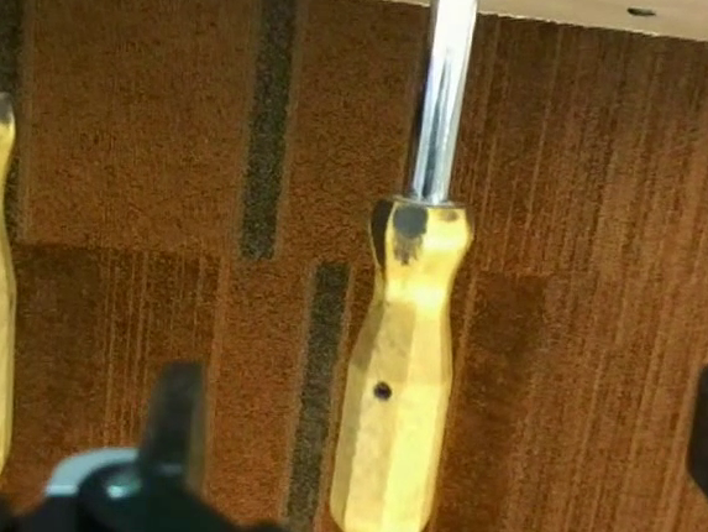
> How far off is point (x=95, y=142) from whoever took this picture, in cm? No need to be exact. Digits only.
108
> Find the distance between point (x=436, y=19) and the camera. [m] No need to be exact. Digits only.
0.29
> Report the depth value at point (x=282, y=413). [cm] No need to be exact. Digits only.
125
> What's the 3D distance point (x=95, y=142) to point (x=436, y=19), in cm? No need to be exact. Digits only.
86
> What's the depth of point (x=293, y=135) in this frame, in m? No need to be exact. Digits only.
1.15
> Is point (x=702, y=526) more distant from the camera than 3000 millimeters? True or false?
False.
